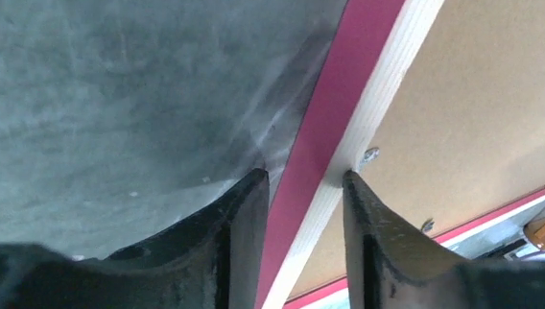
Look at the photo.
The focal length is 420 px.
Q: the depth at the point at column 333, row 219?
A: about 19.0 cm
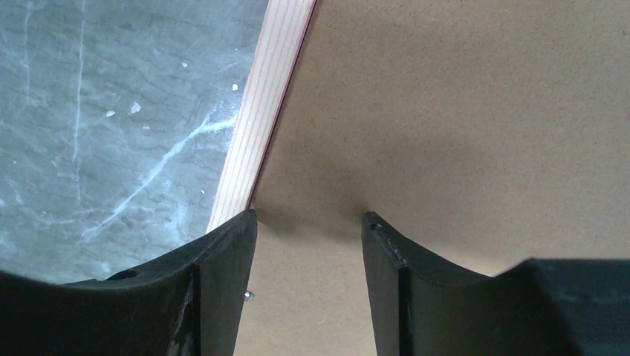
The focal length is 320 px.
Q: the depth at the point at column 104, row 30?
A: about 13.3 cm
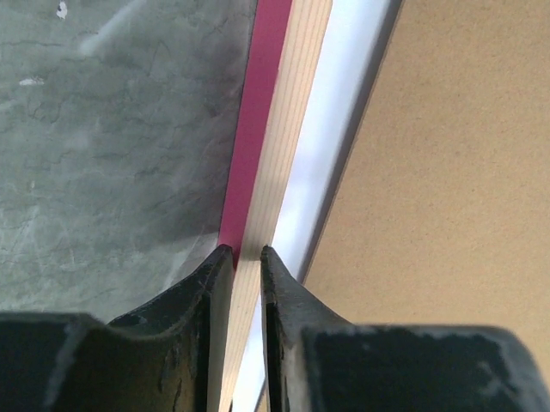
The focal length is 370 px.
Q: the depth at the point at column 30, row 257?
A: about 12.3 cm
